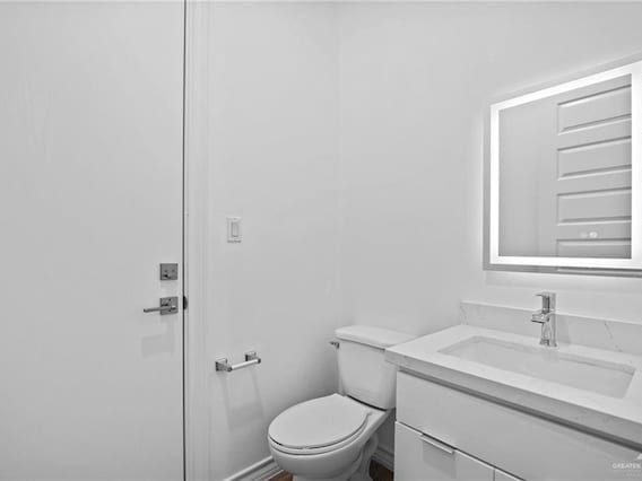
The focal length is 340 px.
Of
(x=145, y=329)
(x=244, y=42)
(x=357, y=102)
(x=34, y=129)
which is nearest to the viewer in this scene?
(x=34, y=129)

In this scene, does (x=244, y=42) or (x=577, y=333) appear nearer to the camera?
(x=577, y=333)

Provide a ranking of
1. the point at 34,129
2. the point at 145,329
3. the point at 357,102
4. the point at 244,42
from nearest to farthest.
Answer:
the point at 34,129
the point at 145,329
the point at 244,42
the point at 357,102

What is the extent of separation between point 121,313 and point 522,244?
1.50 metres

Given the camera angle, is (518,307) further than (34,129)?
Yes

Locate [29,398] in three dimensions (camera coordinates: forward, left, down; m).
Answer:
(1.06, 0.92, 0.50)

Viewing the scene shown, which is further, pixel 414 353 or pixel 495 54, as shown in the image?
pixel 495 54

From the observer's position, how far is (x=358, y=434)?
133cm

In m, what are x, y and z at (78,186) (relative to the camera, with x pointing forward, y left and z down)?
(1.14, 0.82, -0.18)

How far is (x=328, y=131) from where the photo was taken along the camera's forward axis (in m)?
1.90

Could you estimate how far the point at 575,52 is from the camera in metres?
1.19

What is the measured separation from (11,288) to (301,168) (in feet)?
4.06

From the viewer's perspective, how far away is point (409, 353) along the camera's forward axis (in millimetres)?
1075

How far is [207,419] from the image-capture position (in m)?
1.41

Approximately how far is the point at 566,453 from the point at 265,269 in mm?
1215

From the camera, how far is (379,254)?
174cm

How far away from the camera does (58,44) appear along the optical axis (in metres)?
1.10

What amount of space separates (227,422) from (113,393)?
0.50 metres

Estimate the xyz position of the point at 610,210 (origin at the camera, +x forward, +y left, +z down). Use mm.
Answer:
(1108, -930, -96)

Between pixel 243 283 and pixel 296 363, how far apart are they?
531 millimetres

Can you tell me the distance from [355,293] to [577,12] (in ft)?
4.73

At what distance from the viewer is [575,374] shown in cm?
106

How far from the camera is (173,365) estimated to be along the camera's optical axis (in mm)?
1348
